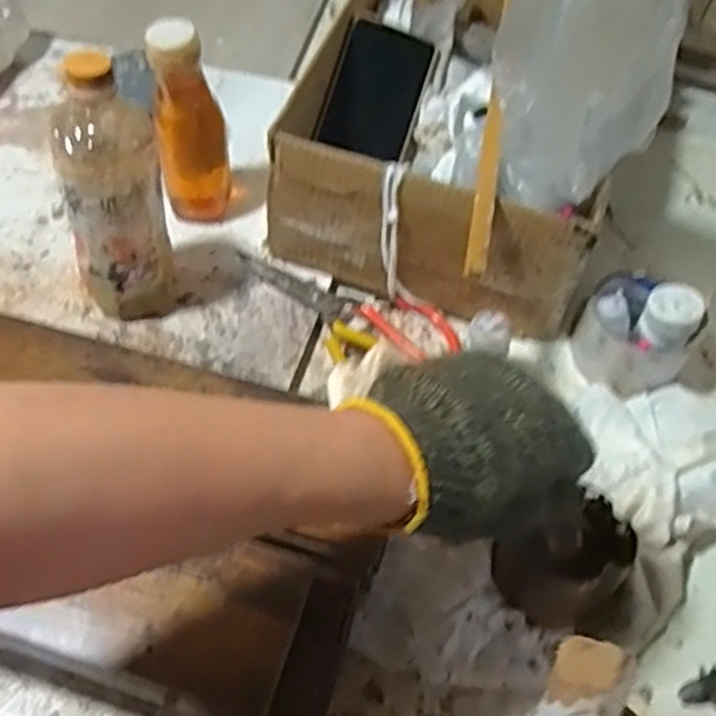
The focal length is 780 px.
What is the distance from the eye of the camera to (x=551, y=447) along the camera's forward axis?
356mm

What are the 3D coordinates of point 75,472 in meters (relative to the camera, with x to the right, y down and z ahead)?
(-0.085, 0.034, 0.226)

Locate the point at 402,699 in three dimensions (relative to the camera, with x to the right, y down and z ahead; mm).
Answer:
(27, 206, 459)

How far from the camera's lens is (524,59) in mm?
522

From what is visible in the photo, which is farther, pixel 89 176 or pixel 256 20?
pixel 256 20

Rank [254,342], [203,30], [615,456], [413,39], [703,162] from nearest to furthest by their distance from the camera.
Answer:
[615,456] → [254,342] → [413,39] → [703,162] → [203,30]

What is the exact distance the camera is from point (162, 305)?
0.625 m

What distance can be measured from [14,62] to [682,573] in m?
0.802

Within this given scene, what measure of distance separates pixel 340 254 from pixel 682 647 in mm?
376

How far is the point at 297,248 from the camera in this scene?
650 mm

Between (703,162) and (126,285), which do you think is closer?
(126,285)

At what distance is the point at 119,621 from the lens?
14.79 inches

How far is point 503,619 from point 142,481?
31.4 centimetres

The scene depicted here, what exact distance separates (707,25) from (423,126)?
35.1 cm

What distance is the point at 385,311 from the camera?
66.3 cm

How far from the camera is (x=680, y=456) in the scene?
565 mm

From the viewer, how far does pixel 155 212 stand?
55.4cm

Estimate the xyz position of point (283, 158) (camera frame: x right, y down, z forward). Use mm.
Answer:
(-56, -145, 577)

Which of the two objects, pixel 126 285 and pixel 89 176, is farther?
pixel 126 285

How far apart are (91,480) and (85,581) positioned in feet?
0.166

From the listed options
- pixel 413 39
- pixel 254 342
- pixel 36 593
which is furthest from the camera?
pixel 413 39

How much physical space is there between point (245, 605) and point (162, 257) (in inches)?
12.21

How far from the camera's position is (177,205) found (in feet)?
2.312
